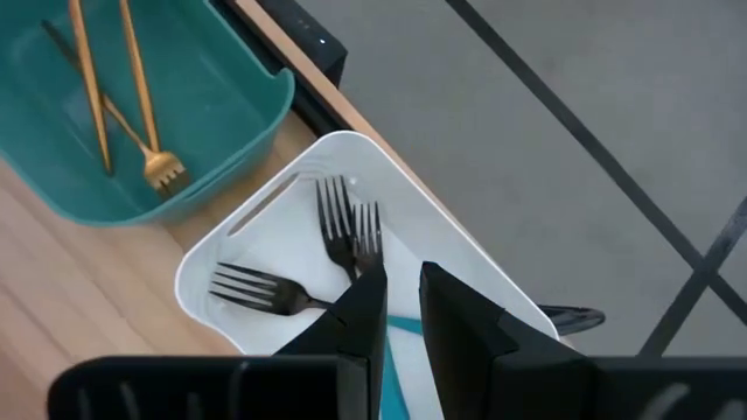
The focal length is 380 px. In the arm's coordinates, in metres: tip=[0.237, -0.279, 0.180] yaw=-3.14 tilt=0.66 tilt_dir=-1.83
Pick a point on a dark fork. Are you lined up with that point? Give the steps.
Dark fork: at (335, 219)
Where the gripper would land if it went straight down: (338, 301)
Offset right in the picture ≈ -0.004 m
Offset up in the picture ≈ 0.060 m
Picture right, in the arm's axes = (cos(yaw), sin(yaw)) = (cos(-3.14), sin(-3.14)) = (-1.000, -0.002)
Picture up, in the arm's axes = (-sin(yaw), cos(yaw)) = (0.002, -1.000)
Move = offset right × picture right + offset up × picture up = -0.004 × (-1.000, -0.002) + 0.060 × (0.002, -1.000) = (0.004, -0.060) m
Goal = tip + move = (0.237, -0.279) + (0.004, -0.060) = (0.241, -0.339) m
Length of the move = √(0.004² + (-0.060)²) = 0.060 m
Lined up (within 0.02 m)? 0.060 ≥ 0.02, so no
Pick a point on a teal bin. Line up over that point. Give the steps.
Teal bin: at (222, 100)
Where the gripper would land if it went straight down: (338, 301)
Offset right in the picture ≈ -0.095 m
Offset up in the picture ≈ 0.150 m
Picture right, in the arm's axes = (cos(yaw), sin(yaw)) = (cos(-3.14), sin(-3.14)) = (-1.000, -0.002)
Picture up, in the arm's axes = (-sin(yaw), cos(yaw)) = (0.002, -1.000)
Move = offset right × picture right + offset up × picture up = -0.095 × (-1.000, -0.002) + 0.150 × (0.002, -1.000) = (0.095, -0.150) m
Goal = tip + move = (0.237, -0.279) + (0.095, -0.150) = (0.332, -0.429) m
Length of the move = √(0.095² + (-0.150)²) = 0.178 m
Lined up to begin with (within 0.02 m)? 0.178 ≥ 0.02, so no
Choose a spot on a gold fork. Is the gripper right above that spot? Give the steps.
Gold fork: at (167, 175)
Where the gripper would land if it went straight down: (338, 301)
Offset right in the picture ≈ -0.121 m
Offset up in the picture ≈ 0.081 m
Picture right, in the arm's axes = (cos(yaw), sin(yaw)) = (cos(-3.14), sin(-3.14)) = (-1.000, -0.002)
Picture up, in the arm's axes = (-sin(yaw), cos(yaw)) = (0.002, -1.000)
Move = offset right × picture right + offset up × picture up = -0.121 × (-1.000, -0.002) + 0.081 × (0.002, -1.000) = (0.121, -0.081) m
Goal = tip + move = (0.237, -0.279) + (0.121, -0.081) = (0.358, -0.360) m
Length of the move = √(0.121² + (-0.081)²) = 0.146 m
Lined up (within 0.02 m)? 0.146 ≥ 0.02, so no
